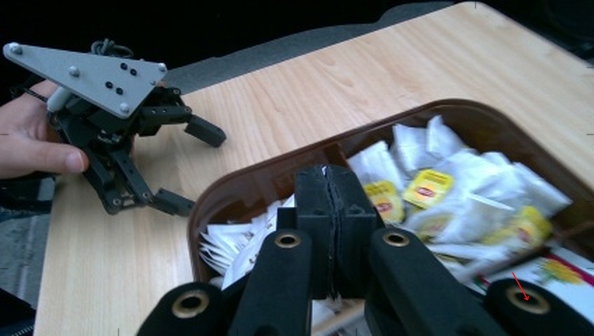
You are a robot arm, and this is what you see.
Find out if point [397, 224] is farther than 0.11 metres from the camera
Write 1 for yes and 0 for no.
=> 1
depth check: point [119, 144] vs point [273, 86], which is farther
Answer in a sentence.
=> Between point [119, 144] and point [273, 86], the more distant from the lens is point [273, 86].
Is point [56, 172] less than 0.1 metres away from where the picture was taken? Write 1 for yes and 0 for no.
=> 0
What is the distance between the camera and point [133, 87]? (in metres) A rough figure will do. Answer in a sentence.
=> The z-distance from the camera to point [133, 87] is 0.22 metres.
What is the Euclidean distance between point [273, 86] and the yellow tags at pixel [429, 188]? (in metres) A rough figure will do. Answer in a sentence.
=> The Euclidean distance from point [273, 86] to the yellow tags at pixel [429, 188] measures 0.24 metres.
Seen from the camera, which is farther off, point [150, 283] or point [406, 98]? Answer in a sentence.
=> Comparing how far point [150, 283] and point [406, 98] are from the camera, the farther is point [406, 98].
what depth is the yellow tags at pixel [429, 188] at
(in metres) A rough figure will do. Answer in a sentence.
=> The z-distance from the camera to the yellow tags at pixel [429, 188] is 0.22 metres.
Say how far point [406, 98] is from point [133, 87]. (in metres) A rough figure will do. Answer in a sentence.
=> Point [133, 87] lies at a distance from point [406, 98] of about 0.27 metres.
